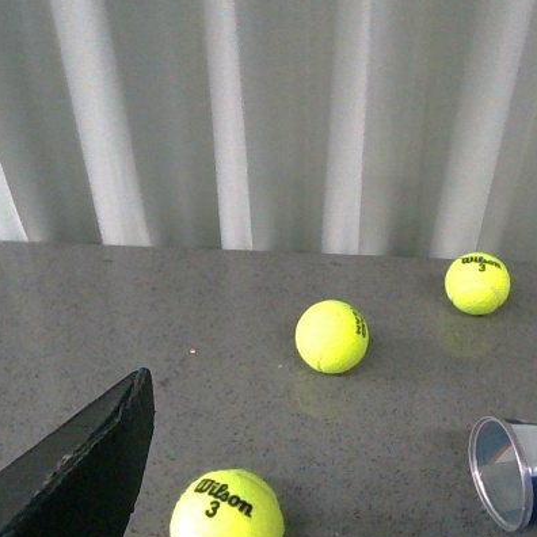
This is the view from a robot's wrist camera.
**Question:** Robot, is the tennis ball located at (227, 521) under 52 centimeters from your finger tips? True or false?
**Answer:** true

